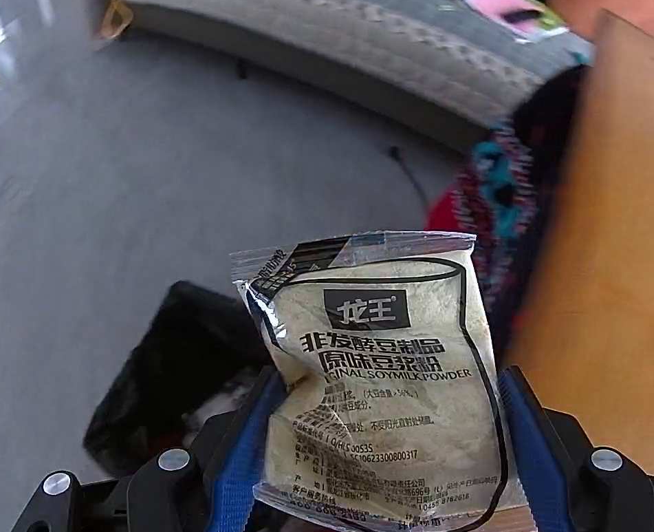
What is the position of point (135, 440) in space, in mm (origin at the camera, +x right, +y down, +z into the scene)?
(-321, 273, 602)

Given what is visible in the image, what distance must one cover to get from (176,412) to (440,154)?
93.4cm

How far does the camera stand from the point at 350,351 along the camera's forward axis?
0.328ft

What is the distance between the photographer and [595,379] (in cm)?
16.0

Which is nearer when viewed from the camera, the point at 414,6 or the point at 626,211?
the point at 626,211

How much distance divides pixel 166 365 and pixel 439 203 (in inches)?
22.95

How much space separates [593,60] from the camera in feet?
1.022

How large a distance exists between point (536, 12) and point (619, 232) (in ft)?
3.132

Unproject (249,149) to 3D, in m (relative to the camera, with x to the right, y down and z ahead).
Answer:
(-0.215, -0.317, 1.123)

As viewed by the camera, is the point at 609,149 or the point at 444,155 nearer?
the point at 609,149

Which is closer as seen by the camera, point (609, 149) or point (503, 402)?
point (503, 402)

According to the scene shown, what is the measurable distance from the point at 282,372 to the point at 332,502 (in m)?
0.034

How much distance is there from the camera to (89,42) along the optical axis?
1310 mm

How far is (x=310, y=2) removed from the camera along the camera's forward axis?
82.3 centimetres

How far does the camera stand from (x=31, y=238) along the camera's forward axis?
963 mm

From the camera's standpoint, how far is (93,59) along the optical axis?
4.466 ft

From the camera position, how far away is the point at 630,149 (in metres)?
0.245

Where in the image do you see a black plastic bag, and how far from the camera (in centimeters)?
[170,365], 68.4 centimeters
